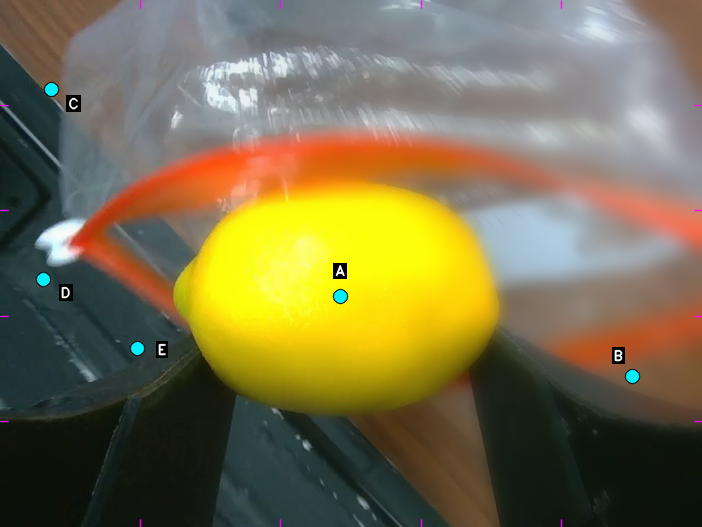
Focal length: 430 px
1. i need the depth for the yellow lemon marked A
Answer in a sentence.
The estimated depth of the yellow lemon marked A from the camera is 92 mm.
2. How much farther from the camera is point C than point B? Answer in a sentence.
The extra depth of point C over point B is 52 mm.
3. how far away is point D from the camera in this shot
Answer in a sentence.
The z-distance from the camera to point D is 257 mm.
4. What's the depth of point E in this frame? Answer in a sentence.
Point E is at a depth of 248 mm.
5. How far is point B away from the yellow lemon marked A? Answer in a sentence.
The distance of point B from the yellow lemon marked A is about 205 mm.
